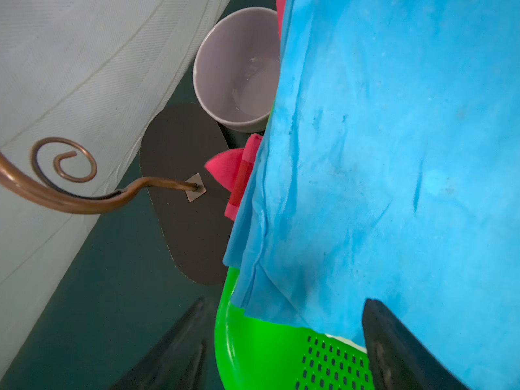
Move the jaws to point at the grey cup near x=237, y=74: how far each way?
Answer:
Needs 6.5 cm left and 8.8 cm up to point at the grey cup near x=237, y=74.
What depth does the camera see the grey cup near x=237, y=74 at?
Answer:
It's about 26.8 cm away.
